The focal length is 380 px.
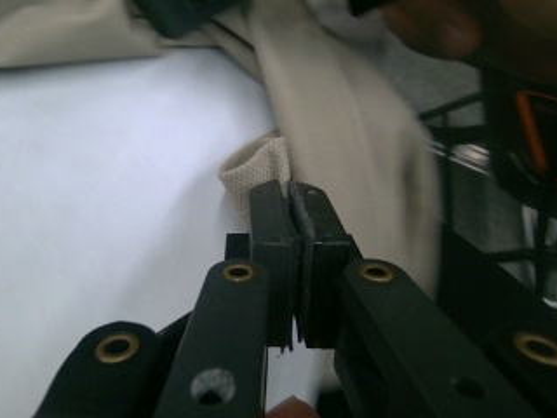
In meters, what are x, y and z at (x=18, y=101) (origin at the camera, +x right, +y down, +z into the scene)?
(-0.100, -0.041, 0.136)

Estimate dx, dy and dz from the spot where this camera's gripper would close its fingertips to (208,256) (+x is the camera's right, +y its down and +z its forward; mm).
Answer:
(-27, 16, 29)

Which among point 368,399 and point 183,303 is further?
point 183,303

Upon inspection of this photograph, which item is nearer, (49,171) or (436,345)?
(436,345)

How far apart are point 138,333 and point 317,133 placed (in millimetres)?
122

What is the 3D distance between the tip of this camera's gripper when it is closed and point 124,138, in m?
0.081

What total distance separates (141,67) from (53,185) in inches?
2.73

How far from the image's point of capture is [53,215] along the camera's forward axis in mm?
121

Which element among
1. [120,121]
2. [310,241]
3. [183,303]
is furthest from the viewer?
[120,121]

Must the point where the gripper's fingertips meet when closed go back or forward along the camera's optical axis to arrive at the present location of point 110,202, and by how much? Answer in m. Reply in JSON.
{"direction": "forward", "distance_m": 0.023}

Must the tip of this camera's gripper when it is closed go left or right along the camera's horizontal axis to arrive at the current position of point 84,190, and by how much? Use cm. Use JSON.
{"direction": "left", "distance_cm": 7.1}

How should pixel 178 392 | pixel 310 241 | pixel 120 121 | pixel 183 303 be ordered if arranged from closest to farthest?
pixel 178 392, pixel 310 241, pixel 183 303, pixel 120 121

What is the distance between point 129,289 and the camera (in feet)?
0.395

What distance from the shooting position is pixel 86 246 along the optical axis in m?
0.122

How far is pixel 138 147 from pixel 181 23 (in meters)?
0.057

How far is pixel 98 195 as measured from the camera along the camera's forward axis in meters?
0.134

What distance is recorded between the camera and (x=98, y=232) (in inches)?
4.98

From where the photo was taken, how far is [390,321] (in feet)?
0.205

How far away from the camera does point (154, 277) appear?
5.01 inches

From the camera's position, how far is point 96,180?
0.448ft

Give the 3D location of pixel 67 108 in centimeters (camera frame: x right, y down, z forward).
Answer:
(-8.5, -4.0, 14.5)

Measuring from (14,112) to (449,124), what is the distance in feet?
3.542

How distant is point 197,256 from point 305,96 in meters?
0.082

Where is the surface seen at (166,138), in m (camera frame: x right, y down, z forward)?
(-0.048, -0.030, 0.159)

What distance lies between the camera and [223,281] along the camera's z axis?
0.071 meters

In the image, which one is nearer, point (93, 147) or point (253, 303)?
point (253, 303)

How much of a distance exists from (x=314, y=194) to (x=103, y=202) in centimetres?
7.8
